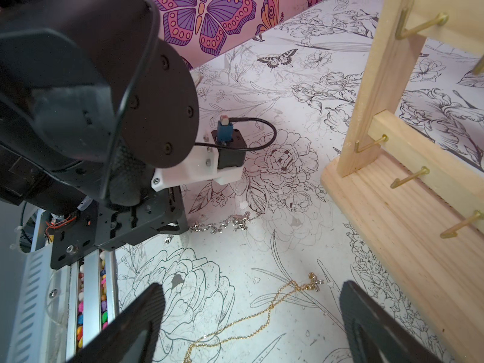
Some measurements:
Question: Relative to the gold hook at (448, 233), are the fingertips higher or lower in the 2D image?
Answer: lower

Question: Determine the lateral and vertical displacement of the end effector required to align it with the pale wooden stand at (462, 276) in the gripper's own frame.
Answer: right 182mm, down 62mm

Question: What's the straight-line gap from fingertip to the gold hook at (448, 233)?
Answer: 158mm

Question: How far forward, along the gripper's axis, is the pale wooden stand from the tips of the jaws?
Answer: 61mm

